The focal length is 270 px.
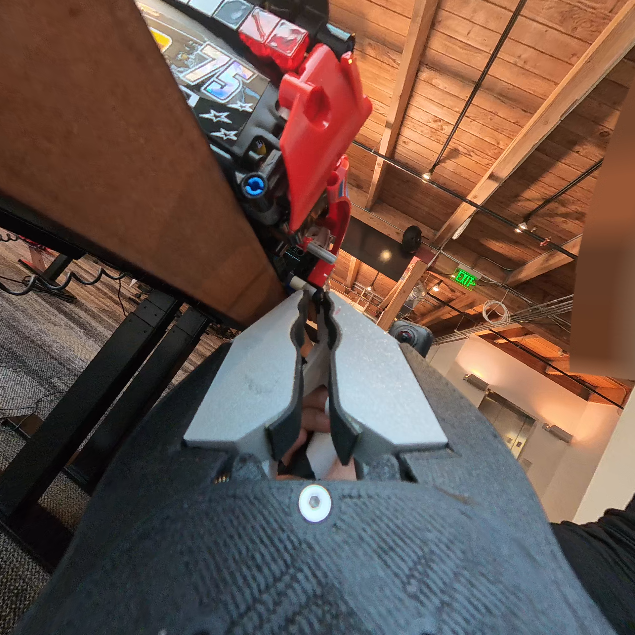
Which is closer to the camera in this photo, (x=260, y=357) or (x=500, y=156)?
(x=260, y=357)

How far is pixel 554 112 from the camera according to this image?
2.041 metres

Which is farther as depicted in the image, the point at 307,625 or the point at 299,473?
the point at 299,473

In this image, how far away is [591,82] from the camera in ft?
5.892

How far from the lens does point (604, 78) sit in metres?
1.905

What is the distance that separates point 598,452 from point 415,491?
696.1 cm

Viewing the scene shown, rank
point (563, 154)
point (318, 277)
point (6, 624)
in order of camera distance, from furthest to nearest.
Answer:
point (563, 154)
point (6, 624)
point (318, 277)

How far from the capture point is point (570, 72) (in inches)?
78.75

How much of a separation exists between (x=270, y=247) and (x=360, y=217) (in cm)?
472.9

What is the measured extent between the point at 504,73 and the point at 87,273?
4.577 meters

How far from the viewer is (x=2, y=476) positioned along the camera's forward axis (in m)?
0.579

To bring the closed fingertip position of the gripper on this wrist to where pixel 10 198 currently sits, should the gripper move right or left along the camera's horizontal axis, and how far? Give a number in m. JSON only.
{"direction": "left", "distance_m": 0.038}

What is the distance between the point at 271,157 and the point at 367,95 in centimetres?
394.4

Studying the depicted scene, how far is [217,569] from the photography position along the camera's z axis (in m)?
0.042

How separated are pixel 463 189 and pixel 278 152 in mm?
4157

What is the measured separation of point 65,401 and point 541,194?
4053mm

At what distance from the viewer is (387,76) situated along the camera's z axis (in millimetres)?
2760

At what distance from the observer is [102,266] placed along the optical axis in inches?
141.19

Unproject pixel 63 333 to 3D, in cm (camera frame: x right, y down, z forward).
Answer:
(-144.9, 9.4, 152.3)

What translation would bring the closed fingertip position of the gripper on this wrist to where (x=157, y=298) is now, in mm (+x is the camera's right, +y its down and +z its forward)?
(-365, -29, 455)

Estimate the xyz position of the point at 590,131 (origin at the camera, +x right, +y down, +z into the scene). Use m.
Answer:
(2.253, -1.540, 2.201)

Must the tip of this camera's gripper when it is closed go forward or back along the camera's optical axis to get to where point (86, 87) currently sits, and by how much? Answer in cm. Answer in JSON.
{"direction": "back", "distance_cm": 11.9}

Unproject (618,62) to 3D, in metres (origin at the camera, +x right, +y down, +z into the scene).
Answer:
(2.050, -1.737, 1.816)

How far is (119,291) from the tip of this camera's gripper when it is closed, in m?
4.009

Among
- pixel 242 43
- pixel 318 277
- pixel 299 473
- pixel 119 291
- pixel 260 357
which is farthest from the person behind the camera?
pixel 119 291

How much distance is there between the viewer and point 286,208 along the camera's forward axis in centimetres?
7.5

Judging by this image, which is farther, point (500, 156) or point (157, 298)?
point (500, 156)
